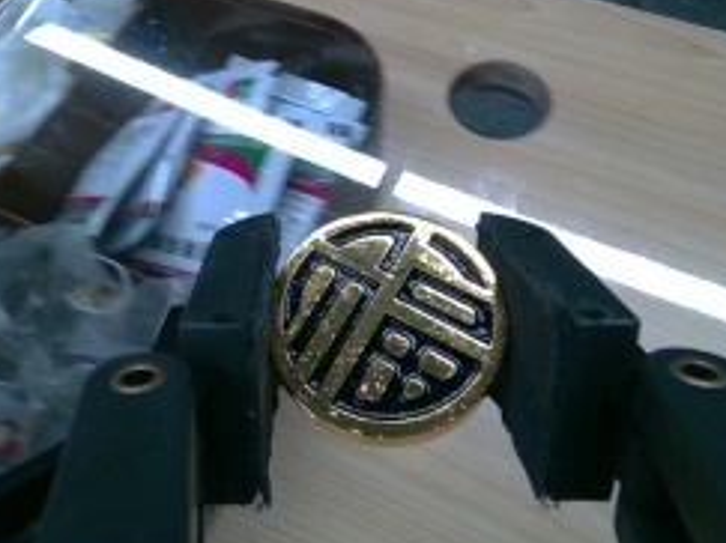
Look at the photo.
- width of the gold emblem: 3 centimetres
